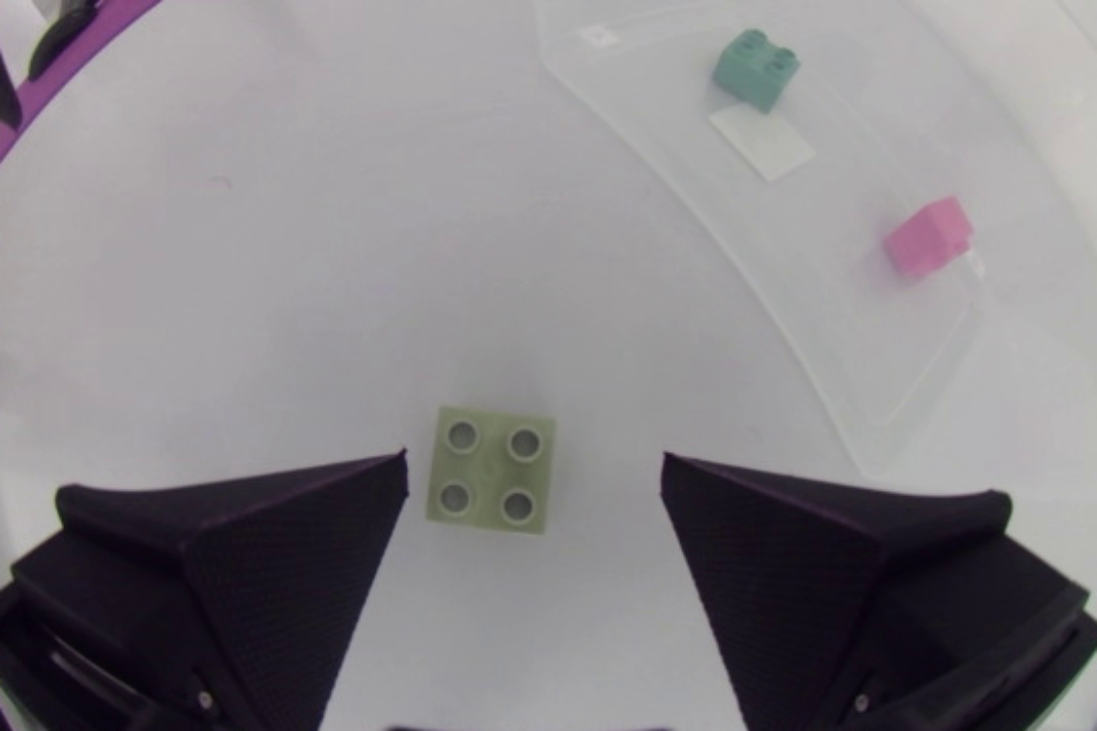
(1) If you nudge a selection box from the yellow-green brick at (x=494, y=469) to the pink brick at (x=928, y=238) on this image using arrow keys, do you press right or left?
Solution: right
(2) Pushing the pink brick at (x=928, y=238) leftward: does that bring it nearer the image centre?
Solution: yes
(3) If the picture were mirrored top-to-bottom, would the yellow-green brick at (x=494, y=469) then sit nearer the bottom edge than the pink brick at (x=928, y=238)?
Solution: no
